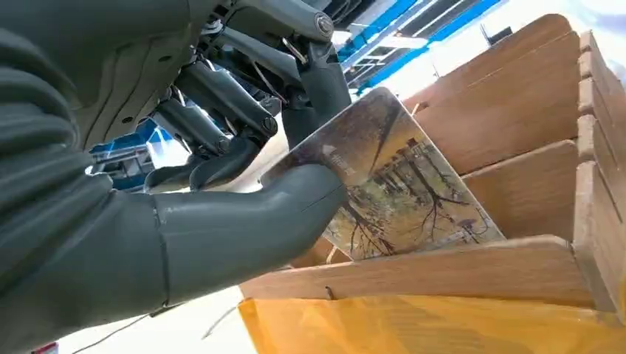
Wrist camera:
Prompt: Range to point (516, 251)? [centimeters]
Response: Roughly 8.6 centimeters from the viewpoint.

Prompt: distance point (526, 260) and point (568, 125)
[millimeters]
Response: About 137 millimeters.

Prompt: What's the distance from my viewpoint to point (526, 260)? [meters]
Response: It's roughly 0.085 meters from the lens.

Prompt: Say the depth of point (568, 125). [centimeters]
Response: I'd say 17.8 centimeters.

